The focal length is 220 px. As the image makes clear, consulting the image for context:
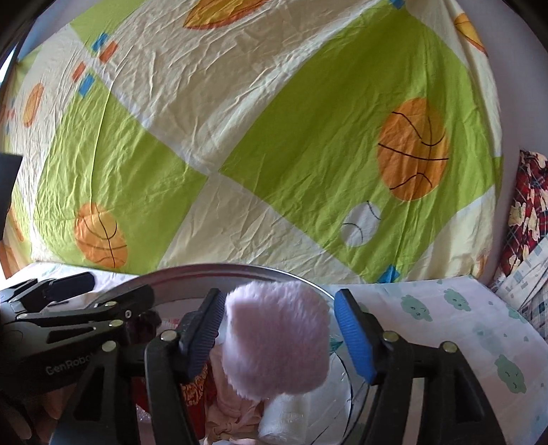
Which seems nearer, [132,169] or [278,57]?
[278,57]

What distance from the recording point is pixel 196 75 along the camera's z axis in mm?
236

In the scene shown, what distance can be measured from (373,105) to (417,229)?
0.20 metres

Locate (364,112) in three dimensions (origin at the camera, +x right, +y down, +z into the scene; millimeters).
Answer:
(128, -160, 264)

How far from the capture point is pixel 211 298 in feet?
0.34

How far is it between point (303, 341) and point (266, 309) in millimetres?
27

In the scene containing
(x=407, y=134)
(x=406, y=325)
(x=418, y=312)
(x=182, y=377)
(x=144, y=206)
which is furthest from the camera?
(x=144, y=206)

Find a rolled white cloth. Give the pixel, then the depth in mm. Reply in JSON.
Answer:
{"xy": [283, 417], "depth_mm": 100}

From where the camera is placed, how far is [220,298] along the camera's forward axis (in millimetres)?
112

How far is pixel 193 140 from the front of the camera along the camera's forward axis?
267mm

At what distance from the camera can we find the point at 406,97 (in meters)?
0.24

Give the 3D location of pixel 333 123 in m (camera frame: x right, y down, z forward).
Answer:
(0.082, -0.139, 0.274)

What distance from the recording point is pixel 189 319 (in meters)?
0.08

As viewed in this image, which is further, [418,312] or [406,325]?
[418,312]

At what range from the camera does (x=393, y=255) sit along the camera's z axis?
12.47 inches

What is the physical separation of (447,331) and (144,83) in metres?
0.55

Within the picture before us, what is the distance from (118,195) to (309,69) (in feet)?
1.11

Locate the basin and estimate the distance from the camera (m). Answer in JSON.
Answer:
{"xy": [219, 270], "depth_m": 0.267}

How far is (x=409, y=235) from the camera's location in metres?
0.30
